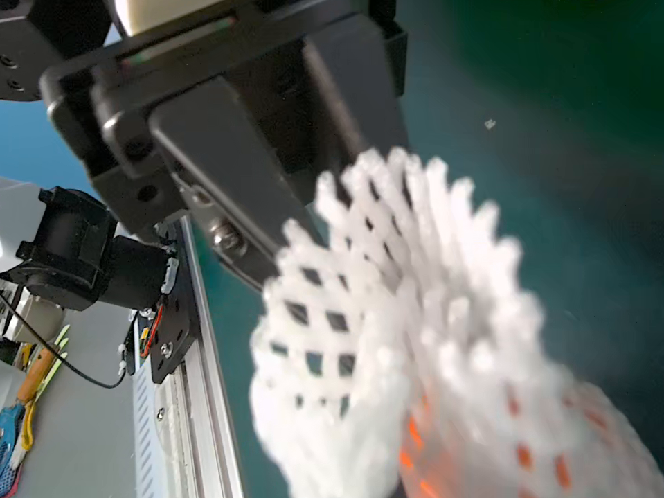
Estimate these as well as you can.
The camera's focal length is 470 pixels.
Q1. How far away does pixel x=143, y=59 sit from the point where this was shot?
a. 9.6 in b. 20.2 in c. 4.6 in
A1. c. 4.6 in

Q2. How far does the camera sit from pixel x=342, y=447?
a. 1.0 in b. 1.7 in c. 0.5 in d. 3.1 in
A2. d. 3.1 in

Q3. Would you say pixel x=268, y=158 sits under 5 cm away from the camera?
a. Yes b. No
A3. b. No

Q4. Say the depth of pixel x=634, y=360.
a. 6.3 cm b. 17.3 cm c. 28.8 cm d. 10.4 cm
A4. b. 17.3 cm

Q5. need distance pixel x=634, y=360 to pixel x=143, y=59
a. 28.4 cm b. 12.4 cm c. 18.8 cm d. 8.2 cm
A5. c. 18.8 cm

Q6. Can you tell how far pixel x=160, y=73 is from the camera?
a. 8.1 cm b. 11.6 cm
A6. b. 11.6 cm

